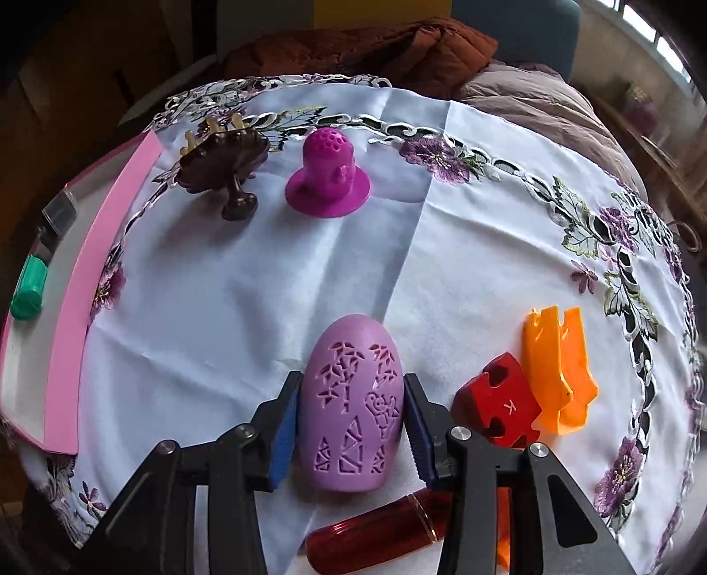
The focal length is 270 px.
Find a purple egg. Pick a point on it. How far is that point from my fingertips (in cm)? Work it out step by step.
Where the fingertips would meet: at (354, 384), depth ≈ 12.9 cm
Purple egg: at (351, 407), depth ≈ 9.4 cm
Ahead = object depth − fingertip depth = 9.4 − 12.9 = -3.5 cm
Right of the fingertips ≈ -0.1 cm
Down from the fingertips ≈ -0.1 cm
Total distance = √(ahead² + right² + down²) = √((-3.5)² + (-0.1)² + (-0.1)²) = 3.5 cm
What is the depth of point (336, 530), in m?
0.082
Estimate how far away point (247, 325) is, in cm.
13.2
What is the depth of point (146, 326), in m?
0.129
